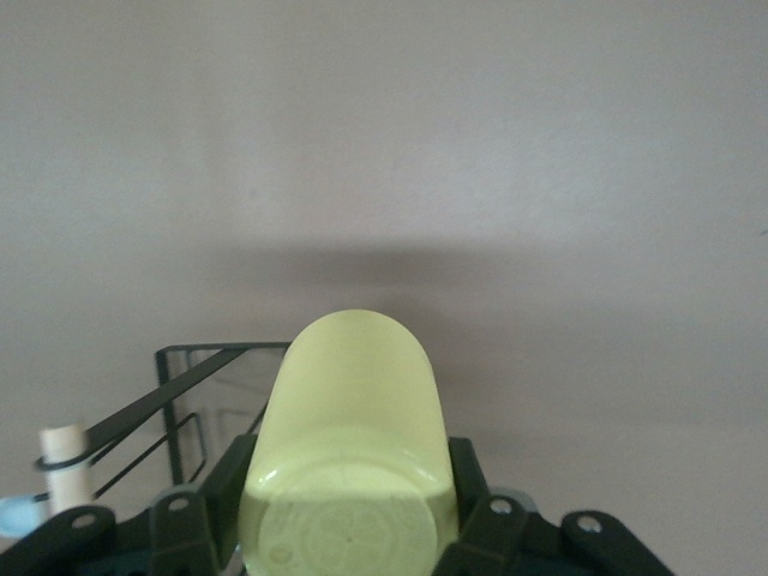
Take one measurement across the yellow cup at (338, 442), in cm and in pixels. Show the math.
Real size ≈ 5.1 cm
Edges: (257, 442), (447, 442)
Apparent size = 447 - 257 = 190 px
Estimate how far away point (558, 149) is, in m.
0.31
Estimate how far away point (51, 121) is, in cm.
34.6
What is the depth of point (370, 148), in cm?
32.1
